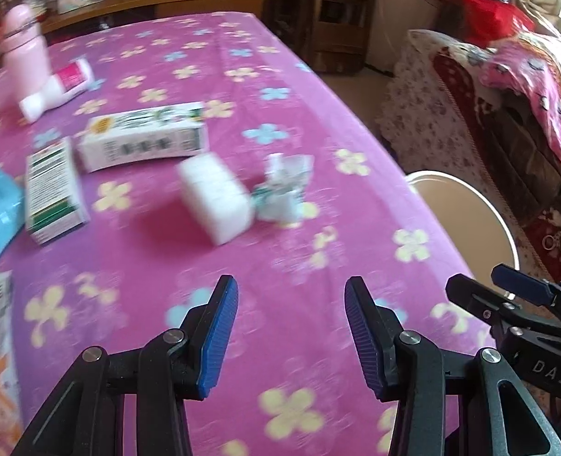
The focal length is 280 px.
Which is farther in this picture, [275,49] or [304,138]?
[275,49]

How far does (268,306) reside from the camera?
0.188 meters

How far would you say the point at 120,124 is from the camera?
0.705ft

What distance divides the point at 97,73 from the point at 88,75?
0.256 ft

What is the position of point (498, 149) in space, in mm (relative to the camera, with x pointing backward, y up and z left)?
(-504, 181, -511)

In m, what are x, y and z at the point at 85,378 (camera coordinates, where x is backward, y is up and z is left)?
(-0.057, -0.042, 0.054)

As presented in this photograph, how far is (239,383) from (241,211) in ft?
0.371

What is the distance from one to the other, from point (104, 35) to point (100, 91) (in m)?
0.323

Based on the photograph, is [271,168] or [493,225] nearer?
[271,168]

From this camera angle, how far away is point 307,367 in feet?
0.548

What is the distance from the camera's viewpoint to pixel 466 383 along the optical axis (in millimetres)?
61

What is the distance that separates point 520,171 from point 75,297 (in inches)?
30.65

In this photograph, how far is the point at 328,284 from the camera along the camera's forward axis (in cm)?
20.3

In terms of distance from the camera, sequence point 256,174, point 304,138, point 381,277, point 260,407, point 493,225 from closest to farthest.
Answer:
1. point 260,407
2. point 381,277
3. point 256,174
4. point 304,138
5. point 493,225

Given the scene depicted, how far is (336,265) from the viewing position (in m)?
0.213

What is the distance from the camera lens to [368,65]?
1453mm

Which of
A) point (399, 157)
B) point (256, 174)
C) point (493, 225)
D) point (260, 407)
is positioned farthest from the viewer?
point (399, 157)

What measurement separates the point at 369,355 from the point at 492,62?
75.5 centimetres

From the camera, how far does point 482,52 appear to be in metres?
0.559

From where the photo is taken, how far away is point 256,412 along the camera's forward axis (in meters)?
0.146

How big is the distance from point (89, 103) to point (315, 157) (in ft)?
1.006

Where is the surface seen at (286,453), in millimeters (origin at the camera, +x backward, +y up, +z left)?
(-133, -138, -2)

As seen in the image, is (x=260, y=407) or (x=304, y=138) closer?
(x=260, y=407)
